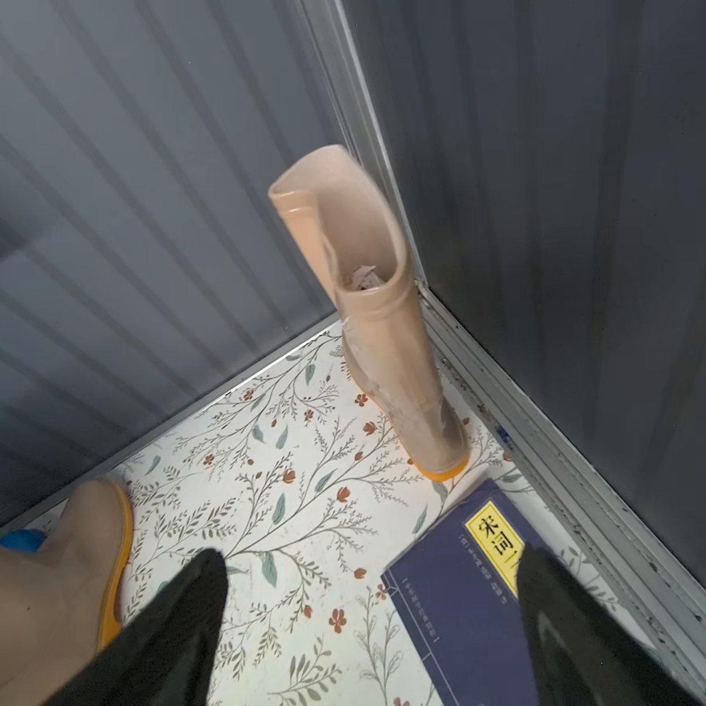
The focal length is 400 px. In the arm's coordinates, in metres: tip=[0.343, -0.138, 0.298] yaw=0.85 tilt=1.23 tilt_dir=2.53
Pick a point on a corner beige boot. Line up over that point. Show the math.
Corner beige boot: at (333, 209)
Spot straight below the gripper: (494, 687)
Error right in the picture ≈ -0.032 m
Error up in the picture ≈ 0.193 m
Picture right, in the arm's axes = (cos(yaw), sin(yaw)) = (cos(0.85), sin(0.85)) = (0.660, 0.751)
Picture up, in the arm's axes = (-sin(yaw), cos(yaw)) = (-0.751, 0.660)
Move = error right × picture right + error up × picture up = -0.032 × (0.660, 0.751) + 0.193 × (-0.751, 0.660) = (-0.166, 0.103) m
Goal = tip + move = (0.343, -0.138) + (-0.166, 0.103) = (0.177, -0.035) m
Distance to move = √((-0.166)² + 0.103²) = 0.195 m
Already lined up (within 0.02 m)? 0.195 ≥ 0.02, so no
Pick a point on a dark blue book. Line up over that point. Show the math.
Dark blue book: at (450, 582)
Spot straight below the gripper: (494, 687)
Error right in the picture ≈ -0.023 m
Error up in the picture ≈ 0.064 m
Picture right, in the arm's axes = (cos(yaw), sin(yaw)) = (cos(0.85), sin(0.85)) = (0.660, 0.751)
Picture up, in the arm's axes = (-sin(yaw), cos(yaw)) = (-0.751, 0.660)
Move = error right × picture right + error up × picture up = -0.023 × (0.660, 0.751) + 0.064 × (-0.751, 0.660) = (-0.063, 0.025) m
Goal = tip + move = (0.343, -0.138) + (-0.063, 0.025) = (0.280, -0.113) m
Distance to move = √((-0.063)² + 0.025²) = 0.068 m
Already lined up (within 0.02 m)? 0.068 ≥ 0.02, so no
